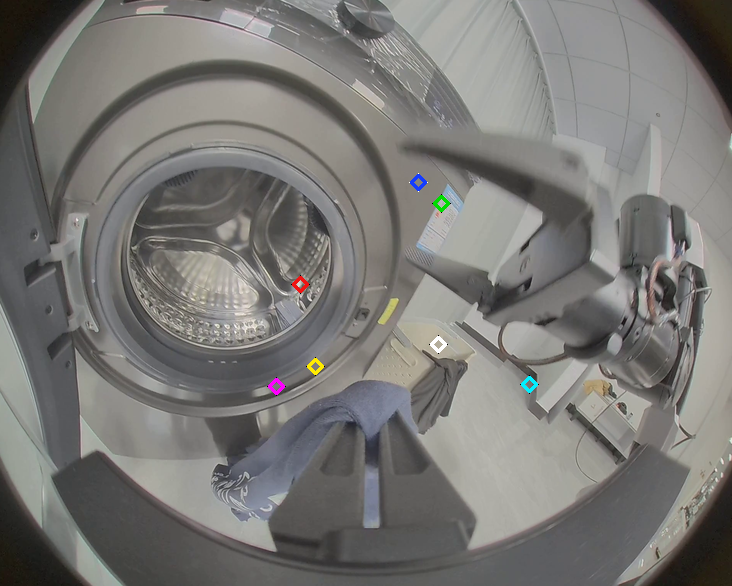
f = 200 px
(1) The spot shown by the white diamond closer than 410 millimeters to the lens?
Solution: no
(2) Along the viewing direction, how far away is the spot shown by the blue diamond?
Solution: 236 millimeters
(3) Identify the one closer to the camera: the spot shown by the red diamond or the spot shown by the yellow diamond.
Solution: the spot shown by the yellow diamond
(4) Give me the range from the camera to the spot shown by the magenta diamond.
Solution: 299 millimeters
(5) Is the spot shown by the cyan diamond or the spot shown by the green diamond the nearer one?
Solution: the spot shown by the green diamond
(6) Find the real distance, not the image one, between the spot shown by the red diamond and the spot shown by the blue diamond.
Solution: 441 millimeters
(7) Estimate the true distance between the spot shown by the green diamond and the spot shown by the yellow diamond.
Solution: 338 millimeters
